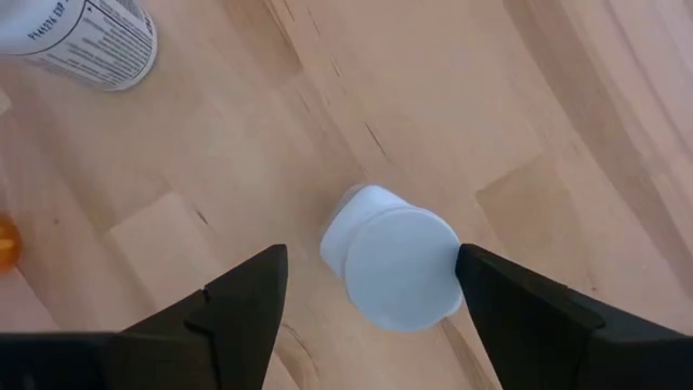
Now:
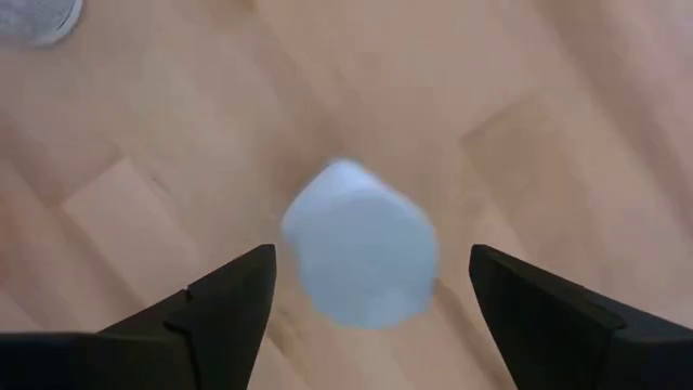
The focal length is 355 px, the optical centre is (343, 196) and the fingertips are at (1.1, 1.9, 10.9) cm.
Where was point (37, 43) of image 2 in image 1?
[110, 91]
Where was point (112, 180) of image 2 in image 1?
[158, 209]
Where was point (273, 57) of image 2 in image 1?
[314, 110]
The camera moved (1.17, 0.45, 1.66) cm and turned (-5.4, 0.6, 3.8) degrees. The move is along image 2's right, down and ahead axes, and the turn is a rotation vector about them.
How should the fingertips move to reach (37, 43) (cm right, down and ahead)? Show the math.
Match in image 1: (110, 91)
Lens distortion: small
Corrected for the turn = (110, 91) rotated by (5.4, -0.6, -3.8) degrees = (89, 69)
Shift in x = 89 - 37 = 52 px
Pixels from centre = 89 - 343 = -254 px
Depth = (focal length × move right - pixels from centre × move ahead) / shift = (355 × 1.17 - (-254) × 1.66) / 52 = (415.35 - (-421.64)) / 52 = 836.99 / 52 = 16.1 cm
Right of the camera ≈ -14.1 cm
Down from the camera ≈ -7.0 cm
From the fingertips = (right, down, depth) - fingertips = (-14.1, -7.0, 16.1) - (1.1, 1.9, 10.9) = (-15.2, -8.9, 5.2) cm
Between the fingers? no
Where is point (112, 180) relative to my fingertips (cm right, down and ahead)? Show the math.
Match in image 1: (158, 209)
Lens distortion: small
Corrected for the turn = (158, 209) rotated by (5.4, -0.6, -3.8) degrees = (154, 188)
Shift in x = 154 - 112 = 42 px
Pixels from centre = 154 - 343 = -189 px
Depth = (focal length × move right - pixels from centre × move ahead) / shift = (355 × 1.17 - (-189) × 1.66) / 42 = (415.35 - (-313.74)) / 42 = 729.09 / 42 = 17.4 cm
Right of the camera ≈ -11.5 cm
Down from the camera ≈ -0.8 cm
From the fingertips = (right, down, depth) - fingertips = (-11.5, -0.8, 17.4) - (1.1, 1.9, 10.9) = (-12.6, -2.7, 6.5) cm
Between the fingers? no
